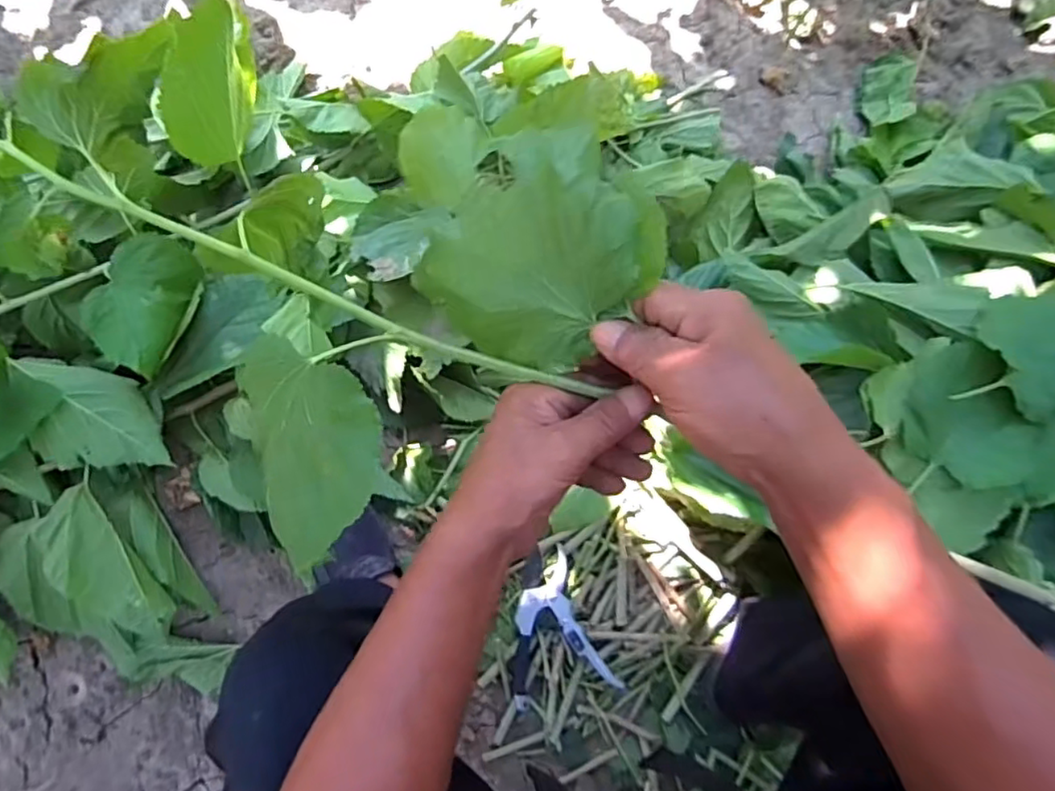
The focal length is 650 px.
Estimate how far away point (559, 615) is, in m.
0.761
